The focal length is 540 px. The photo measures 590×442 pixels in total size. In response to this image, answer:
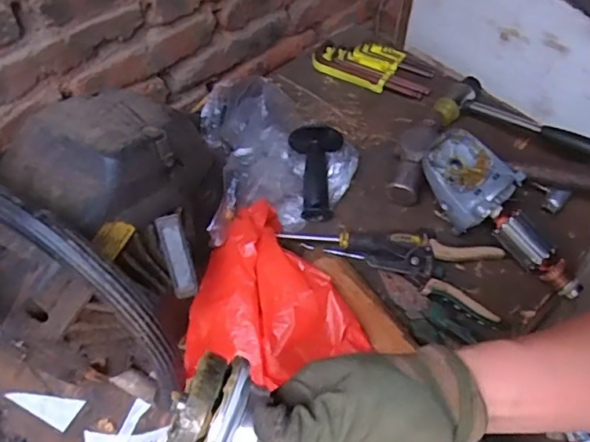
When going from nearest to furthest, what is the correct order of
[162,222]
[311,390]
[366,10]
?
[311,390] < [162,222] < [366,10]

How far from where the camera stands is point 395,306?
22.41 inches

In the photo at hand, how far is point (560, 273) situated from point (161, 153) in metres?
0.42

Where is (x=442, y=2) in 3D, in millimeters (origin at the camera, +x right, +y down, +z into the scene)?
(222, -329, 806)

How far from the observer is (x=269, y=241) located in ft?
1.75

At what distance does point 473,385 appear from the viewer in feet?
1.03

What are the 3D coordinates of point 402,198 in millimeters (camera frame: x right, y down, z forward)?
(127, -26, 633)

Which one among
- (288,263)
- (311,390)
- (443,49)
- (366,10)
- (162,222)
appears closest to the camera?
(311,390)

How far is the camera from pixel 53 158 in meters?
0.46

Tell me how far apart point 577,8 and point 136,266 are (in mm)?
594

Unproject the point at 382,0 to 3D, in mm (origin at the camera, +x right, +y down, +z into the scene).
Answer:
(182, -458, 1116)

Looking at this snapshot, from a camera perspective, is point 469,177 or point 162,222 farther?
point 469,177

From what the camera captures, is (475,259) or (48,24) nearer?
(475,259)

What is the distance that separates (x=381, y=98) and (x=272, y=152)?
18.4 cm

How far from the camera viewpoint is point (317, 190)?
0.65m

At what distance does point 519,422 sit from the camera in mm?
321

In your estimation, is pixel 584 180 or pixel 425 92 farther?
pixel 425 92

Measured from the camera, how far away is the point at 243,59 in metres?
0.94

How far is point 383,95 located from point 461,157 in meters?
0.18

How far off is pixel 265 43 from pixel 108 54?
0.29 meters

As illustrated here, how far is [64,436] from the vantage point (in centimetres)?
52.2

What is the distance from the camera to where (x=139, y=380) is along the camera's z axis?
54.2 centimetres

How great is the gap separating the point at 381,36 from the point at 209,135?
724 mm
